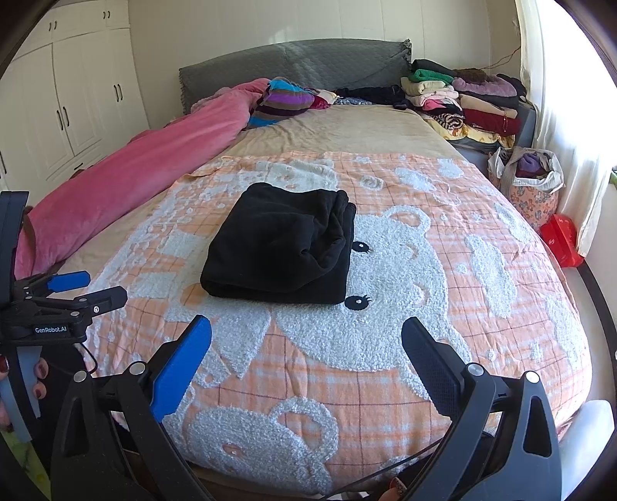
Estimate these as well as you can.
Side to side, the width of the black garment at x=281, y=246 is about 19.8 centimetres.
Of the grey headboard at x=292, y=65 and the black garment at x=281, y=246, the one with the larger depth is the grey headboard.
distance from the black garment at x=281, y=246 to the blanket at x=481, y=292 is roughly 29.8 centimetres
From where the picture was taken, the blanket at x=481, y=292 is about 27.8 centimetres away.
